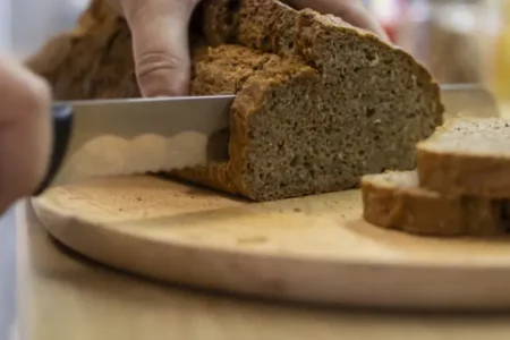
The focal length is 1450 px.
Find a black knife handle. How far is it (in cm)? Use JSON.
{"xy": [58, 143], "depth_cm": 57.4}
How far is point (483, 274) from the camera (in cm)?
56.4
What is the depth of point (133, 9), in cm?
78.3
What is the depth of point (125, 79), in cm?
83.4
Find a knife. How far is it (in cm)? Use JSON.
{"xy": [173, 132], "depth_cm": 65.6}
